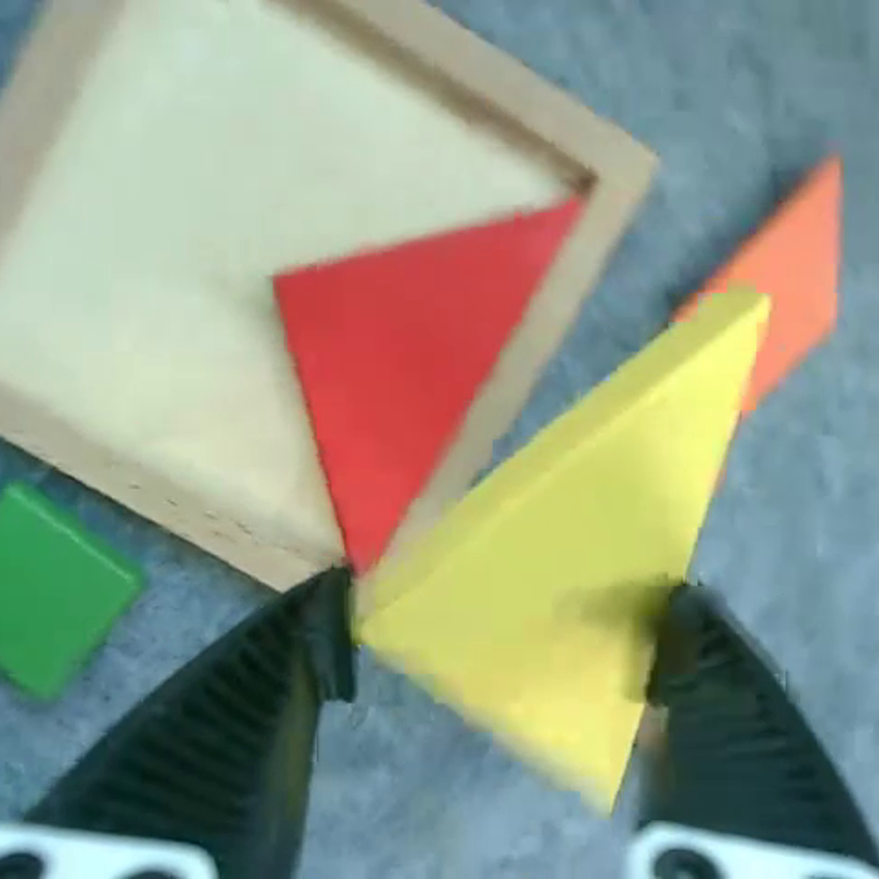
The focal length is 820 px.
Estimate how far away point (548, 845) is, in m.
0.198
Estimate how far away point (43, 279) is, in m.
0.175
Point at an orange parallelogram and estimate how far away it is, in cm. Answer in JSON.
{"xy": [781, 275], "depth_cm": 17.8}
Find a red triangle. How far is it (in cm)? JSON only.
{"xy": [396, 376], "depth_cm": 17.7}
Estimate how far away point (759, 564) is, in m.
0.195
